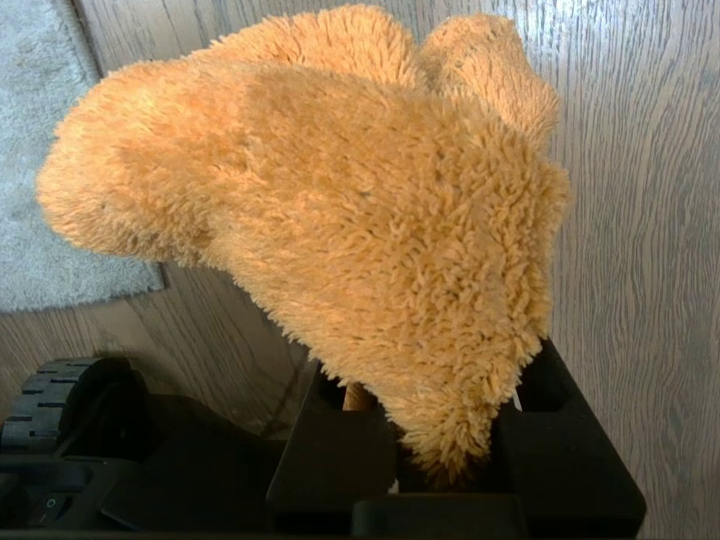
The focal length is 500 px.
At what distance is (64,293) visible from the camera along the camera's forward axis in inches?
19.40

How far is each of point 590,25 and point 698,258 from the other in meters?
0.25

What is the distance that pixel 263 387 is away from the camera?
0.55m

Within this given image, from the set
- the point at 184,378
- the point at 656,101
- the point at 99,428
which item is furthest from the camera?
the point at 184,378

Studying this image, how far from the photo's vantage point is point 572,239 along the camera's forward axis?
1.511ft

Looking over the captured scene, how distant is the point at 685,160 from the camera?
42.7cm

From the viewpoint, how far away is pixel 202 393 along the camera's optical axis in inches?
21.97

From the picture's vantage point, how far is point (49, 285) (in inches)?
19.37

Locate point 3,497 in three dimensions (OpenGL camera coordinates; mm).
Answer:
(-245, -157, -349)

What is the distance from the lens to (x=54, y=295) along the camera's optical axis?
0.49 m

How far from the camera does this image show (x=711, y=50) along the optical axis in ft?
1.28

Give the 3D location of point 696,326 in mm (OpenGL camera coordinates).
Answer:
(348, -58, -492)

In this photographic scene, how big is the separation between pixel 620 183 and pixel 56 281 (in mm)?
538

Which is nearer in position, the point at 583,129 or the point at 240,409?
the point at 583,129

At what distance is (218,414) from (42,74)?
373 mm

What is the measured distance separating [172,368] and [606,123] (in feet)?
1.63

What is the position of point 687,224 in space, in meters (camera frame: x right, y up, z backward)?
(0.308, 0.043, -0.450)

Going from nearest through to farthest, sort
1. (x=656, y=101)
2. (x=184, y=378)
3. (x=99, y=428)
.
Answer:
1. (x=656, y=101)
2. (x=99, y=428)
3. (x=184, y=378)

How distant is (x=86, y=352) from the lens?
1.800 feet

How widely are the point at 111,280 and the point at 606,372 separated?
51.3 cm

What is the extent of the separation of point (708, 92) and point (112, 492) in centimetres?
56.7

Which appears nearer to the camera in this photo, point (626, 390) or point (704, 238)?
point (704, 238)

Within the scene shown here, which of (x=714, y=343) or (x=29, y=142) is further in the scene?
(x=714, y=343)
